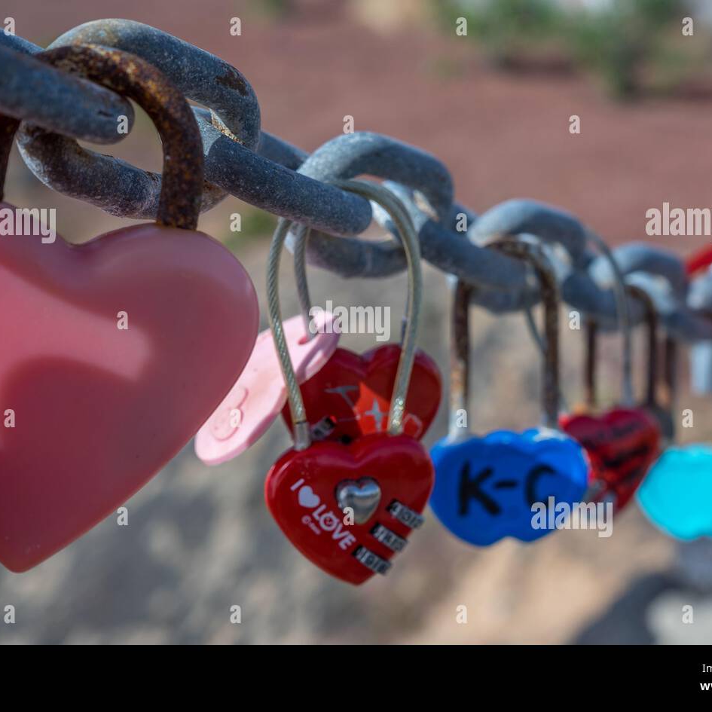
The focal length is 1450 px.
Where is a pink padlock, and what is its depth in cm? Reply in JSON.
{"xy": [270, 377], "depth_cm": 28.3}
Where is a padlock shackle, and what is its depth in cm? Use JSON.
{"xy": [408, 319], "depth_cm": 28.2}
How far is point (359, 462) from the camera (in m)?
0.28
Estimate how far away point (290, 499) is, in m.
0.28
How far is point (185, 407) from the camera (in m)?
0.23
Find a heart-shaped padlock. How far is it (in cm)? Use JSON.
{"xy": [365, 469], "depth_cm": 27.7}
